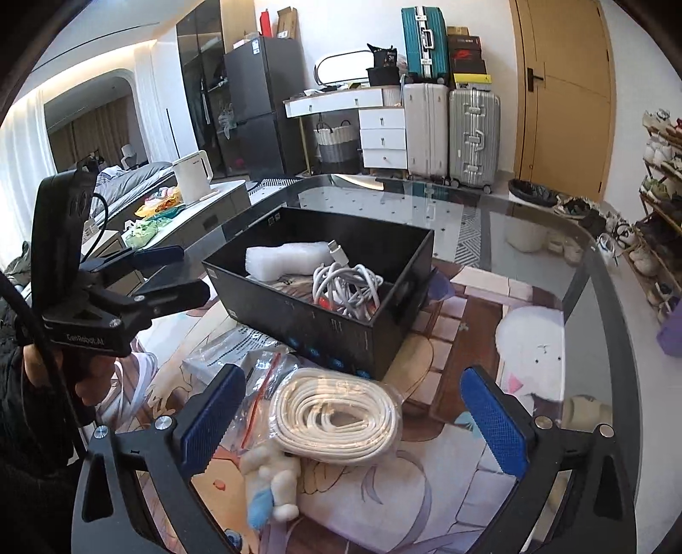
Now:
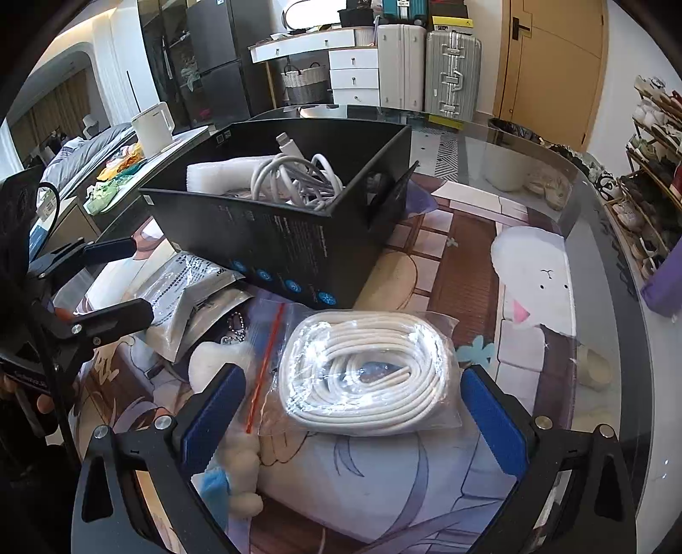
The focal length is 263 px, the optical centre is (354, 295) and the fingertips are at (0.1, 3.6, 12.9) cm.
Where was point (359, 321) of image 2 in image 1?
[383, 389]
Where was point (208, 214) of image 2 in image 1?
[270, 303]
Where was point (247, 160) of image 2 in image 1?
[297, 248]
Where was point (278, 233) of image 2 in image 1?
[332, 329]
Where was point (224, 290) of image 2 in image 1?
[280, 359]
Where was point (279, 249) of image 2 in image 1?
[331, 339]
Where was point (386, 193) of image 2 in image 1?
[413, 293]
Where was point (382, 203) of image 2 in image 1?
[409, 302]
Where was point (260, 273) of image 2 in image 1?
[311, 350]
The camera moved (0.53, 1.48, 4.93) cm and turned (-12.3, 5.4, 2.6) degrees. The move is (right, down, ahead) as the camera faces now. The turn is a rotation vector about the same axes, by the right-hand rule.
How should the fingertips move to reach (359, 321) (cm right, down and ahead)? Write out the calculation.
Same point in image 1: (383, 389)
Lens distortion: too large to triangulate
Depth by eye ≈ 12.5 cm
Right of the camera = (x - centre x) * depth / focal length = (359 - 354) * 12.5 / 263 = 0.2 cm
Down from the camera = (y - centre y) * depth / focal length = (321 - 295) * 12.5 / 263 = 1.2 cm
Offset = (right, down, depth) - fingertips = (0.2, 1.2, 12.5) - (0.1, 3.6, 12.9) = (0.1, -2.4, -0.4) cm
If I closed now, would that point be between the fingertips? no
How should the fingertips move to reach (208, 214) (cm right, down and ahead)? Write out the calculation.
Same point in image 1: (270, 303)
Lens distortion: too large to triangulate
Depth by eye ≈ 12.3 cm
Right of the camera ≈ -8.0 cm
Down from the camera ≈ -4.4 cm
Offset = (right, down, depth) - fingertips = (-8.0, -4.4, 12.3) - (0.1, 3.6, 12.9) = (-8.1, -8.0, -0.6) cm
If I closed now, would that point be between the fingertips? no
